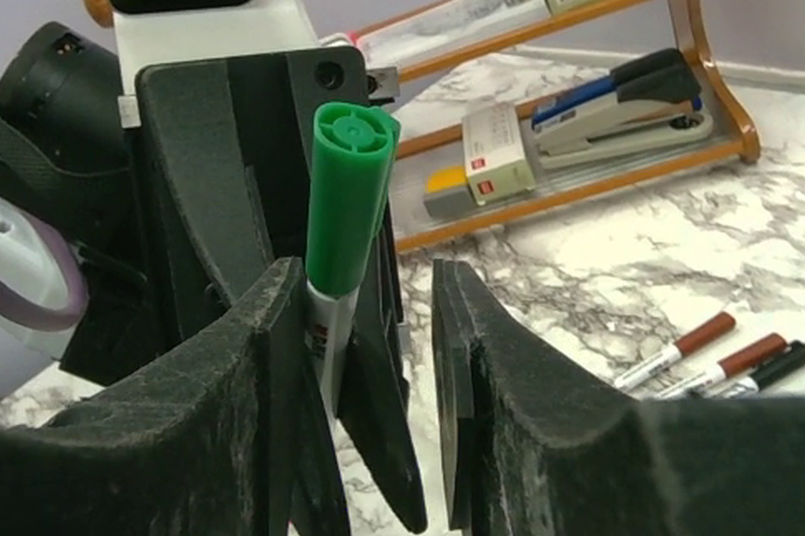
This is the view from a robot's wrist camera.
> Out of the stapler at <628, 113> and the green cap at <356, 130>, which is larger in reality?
stapler
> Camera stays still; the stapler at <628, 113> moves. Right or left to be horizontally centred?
left
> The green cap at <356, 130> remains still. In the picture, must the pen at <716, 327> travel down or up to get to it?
up
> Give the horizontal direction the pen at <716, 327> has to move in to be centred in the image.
left
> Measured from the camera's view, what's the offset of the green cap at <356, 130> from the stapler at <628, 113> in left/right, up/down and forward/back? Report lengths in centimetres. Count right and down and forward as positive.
-19.8, +5.3, -52.0
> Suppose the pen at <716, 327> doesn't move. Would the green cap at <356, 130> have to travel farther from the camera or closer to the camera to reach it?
farther
